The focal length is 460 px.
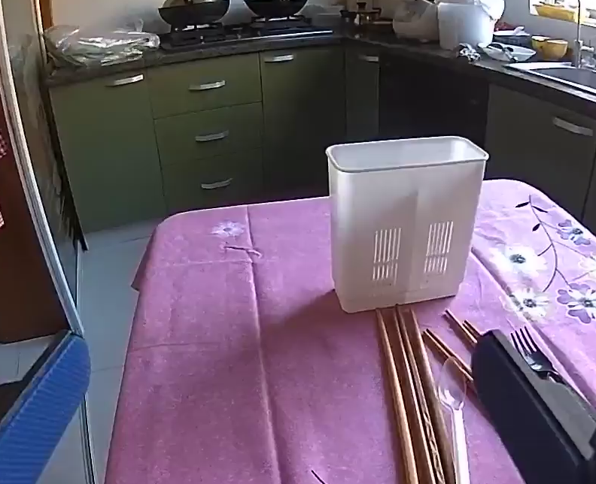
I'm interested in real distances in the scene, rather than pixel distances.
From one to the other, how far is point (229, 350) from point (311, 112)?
5.744ft

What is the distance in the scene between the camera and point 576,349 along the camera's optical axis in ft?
1.28

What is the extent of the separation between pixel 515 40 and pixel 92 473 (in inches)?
74.58

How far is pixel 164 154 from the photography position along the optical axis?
1868 millimetres

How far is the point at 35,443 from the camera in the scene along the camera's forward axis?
82 mm

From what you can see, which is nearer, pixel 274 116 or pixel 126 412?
pixel 126 412

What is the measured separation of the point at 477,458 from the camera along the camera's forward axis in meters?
0.31

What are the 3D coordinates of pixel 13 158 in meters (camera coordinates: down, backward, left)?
(-0.220, -1.088, 0.784)

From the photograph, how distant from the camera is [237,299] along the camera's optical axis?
0.49 meters

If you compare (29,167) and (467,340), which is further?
(29,167)

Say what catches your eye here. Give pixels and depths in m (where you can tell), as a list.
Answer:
- black plastic fork (528, 346)
- clear plastic spoon (457, 449)
- white plastic utensil holder (404, 222): 0.413 m
- purple flowered tablecloth (253, 437): 0.341 m

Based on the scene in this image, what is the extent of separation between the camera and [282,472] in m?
0.31

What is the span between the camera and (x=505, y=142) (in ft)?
4.03

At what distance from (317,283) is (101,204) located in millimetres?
1628

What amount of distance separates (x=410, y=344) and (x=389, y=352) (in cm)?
2.4

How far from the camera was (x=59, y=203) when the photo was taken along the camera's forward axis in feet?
5.20

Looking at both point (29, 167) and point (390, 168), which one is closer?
point (390, 168)

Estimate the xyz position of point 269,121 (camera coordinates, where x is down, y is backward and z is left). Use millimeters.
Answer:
(-528, -1978, 126)
